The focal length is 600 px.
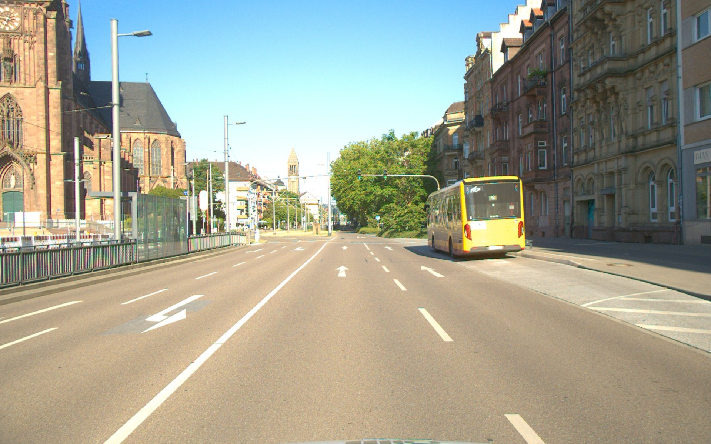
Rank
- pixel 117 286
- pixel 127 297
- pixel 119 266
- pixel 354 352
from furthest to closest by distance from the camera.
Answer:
pixel 119 266, pixel 117 286, pixel 127 297, pixel 354 352

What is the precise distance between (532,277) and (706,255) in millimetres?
8352

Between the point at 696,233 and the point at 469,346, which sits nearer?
the point at 469,346

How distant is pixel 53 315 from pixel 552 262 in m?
15.7

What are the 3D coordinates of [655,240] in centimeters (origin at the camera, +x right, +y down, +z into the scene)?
(1522, 107, 3096)

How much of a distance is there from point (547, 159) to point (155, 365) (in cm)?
4351

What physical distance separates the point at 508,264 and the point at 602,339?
13.5 meters

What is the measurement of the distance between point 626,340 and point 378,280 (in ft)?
29.8

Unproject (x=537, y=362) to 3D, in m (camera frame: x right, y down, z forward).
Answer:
(1.98, 1.54, 6.70)

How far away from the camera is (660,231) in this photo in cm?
3053

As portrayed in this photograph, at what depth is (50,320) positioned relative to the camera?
1071 cm

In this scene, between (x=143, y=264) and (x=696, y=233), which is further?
(x=696, y=233)

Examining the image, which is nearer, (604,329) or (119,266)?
(604,329)

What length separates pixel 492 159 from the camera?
59.8 meters

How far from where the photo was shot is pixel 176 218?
94.6 ft

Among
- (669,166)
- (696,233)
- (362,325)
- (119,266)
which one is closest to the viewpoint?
(362,325)

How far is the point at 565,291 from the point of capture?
1333 cm

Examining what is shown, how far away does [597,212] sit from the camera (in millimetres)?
37203

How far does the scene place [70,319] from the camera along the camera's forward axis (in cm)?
1061

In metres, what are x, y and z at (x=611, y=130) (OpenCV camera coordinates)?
(15.09, -5.04, 36.07)

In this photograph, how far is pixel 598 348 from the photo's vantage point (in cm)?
744

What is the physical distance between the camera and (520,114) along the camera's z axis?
180 feet

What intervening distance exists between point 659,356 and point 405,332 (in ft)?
10.7
